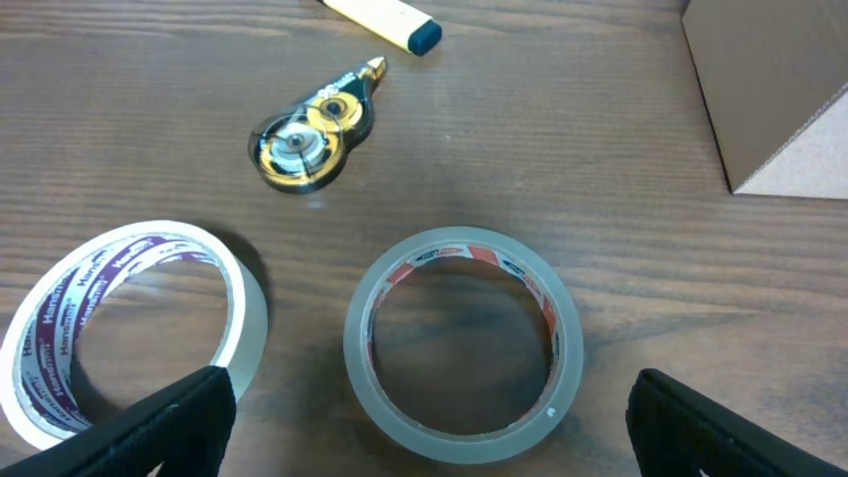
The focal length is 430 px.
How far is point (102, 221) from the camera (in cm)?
21.3
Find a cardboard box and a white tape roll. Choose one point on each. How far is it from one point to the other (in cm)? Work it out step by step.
Cardboard box: at (766, 44), depth ≈ 18.7 cm
White tape roll: at (467, 243), depth ≈ 18.7 cm
Gap in the image plane ≈ 15.8 cm
Depth gap = 18.7 - 18.7 = 0.0 cm
Distance = √(gap in the image plane² + depth gap²) = √(15.8² + 0.0²) = 15.8 cm
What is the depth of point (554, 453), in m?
0.160
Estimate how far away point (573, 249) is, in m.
0.199
